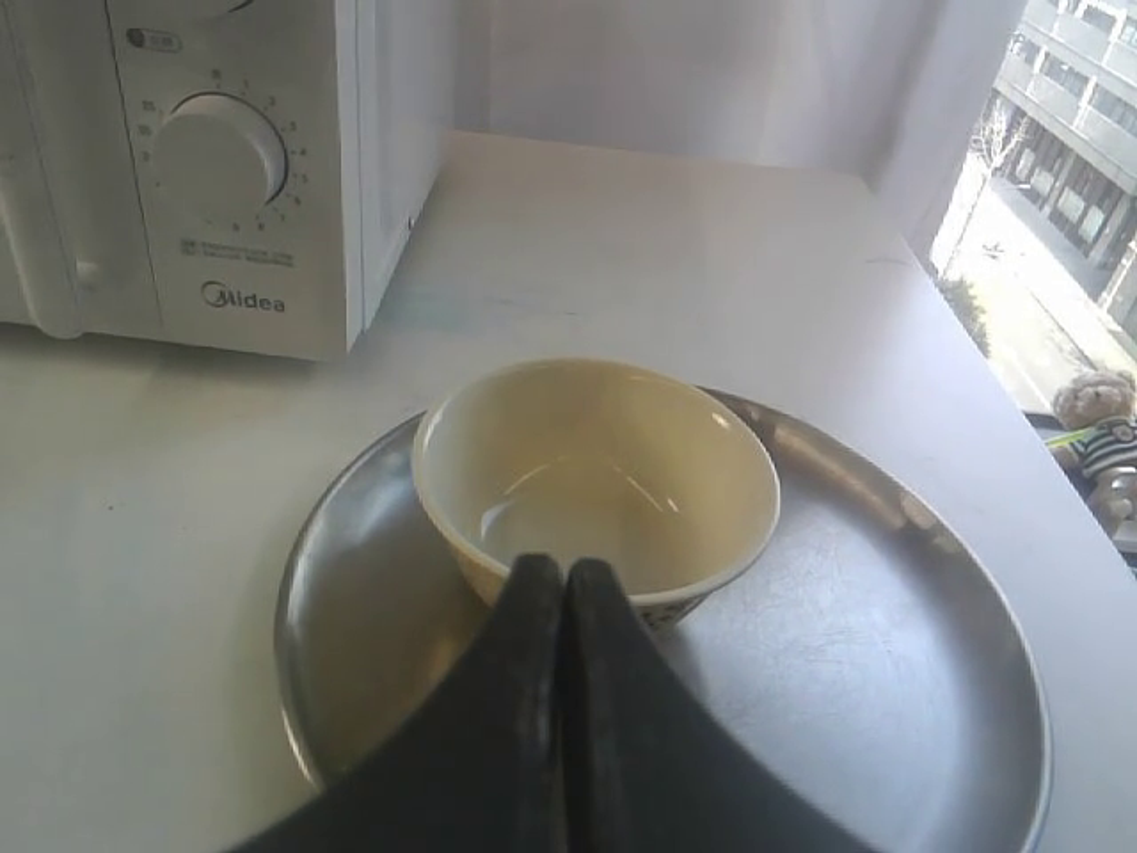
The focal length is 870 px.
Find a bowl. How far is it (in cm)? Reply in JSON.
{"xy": [597, 468], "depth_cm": 37.5}
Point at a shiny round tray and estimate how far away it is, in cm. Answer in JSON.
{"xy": [869, 658], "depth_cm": 32.6}
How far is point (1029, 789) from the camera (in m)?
0.28
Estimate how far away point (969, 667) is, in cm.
32.3
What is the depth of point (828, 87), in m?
0.77
